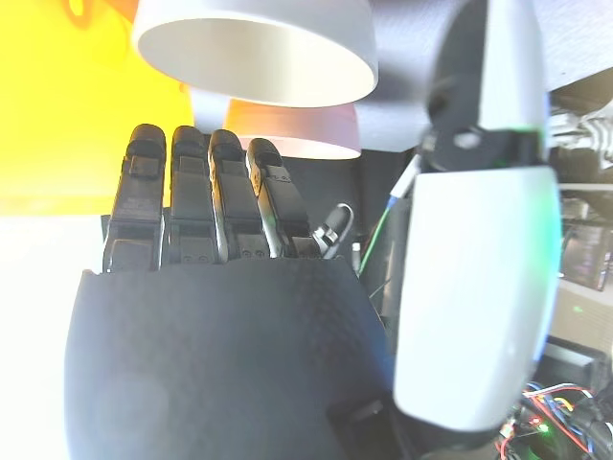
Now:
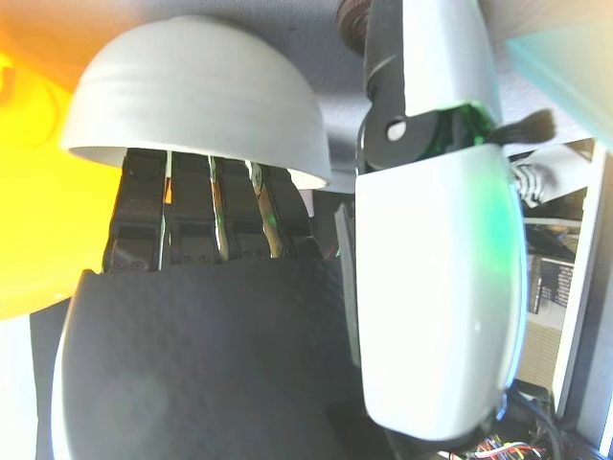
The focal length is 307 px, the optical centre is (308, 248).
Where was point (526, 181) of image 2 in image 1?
[598, 137]
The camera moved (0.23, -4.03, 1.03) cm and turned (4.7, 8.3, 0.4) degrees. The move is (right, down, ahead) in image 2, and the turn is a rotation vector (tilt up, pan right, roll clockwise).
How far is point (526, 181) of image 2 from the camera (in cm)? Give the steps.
In image 1: (598, 137)
Lens distortion: too large to triangulate
Estimated depth ≈ 104.4 cm
